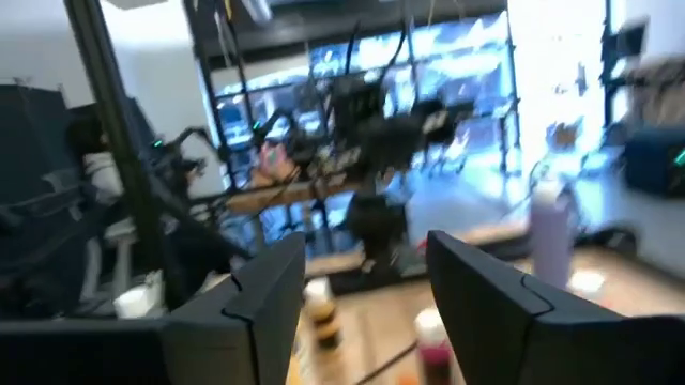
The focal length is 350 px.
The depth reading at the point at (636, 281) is 0.5 meters.
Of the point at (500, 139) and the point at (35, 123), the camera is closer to the point at (35, 123).
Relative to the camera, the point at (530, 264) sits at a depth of 0.6 meters.
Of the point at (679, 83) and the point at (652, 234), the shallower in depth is the point at (652, 234).
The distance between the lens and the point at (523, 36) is 4.2 meters.
